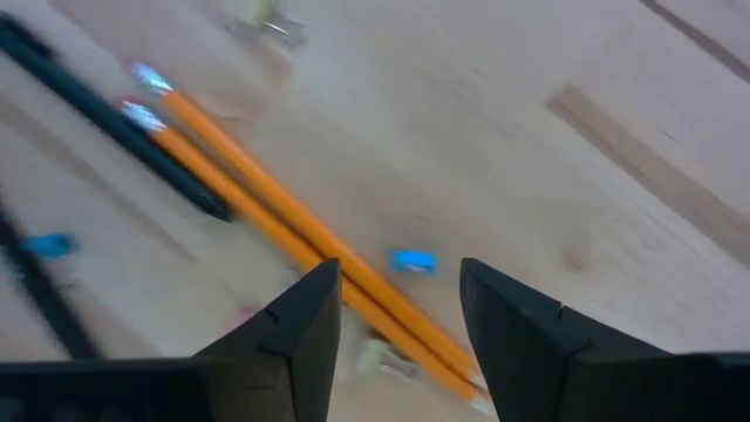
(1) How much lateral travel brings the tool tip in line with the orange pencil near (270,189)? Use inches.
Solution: Just about 2.0 in to the left.
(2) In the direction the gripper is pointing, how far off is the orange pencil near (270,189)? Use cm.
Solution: I'd say 4.9 cm.
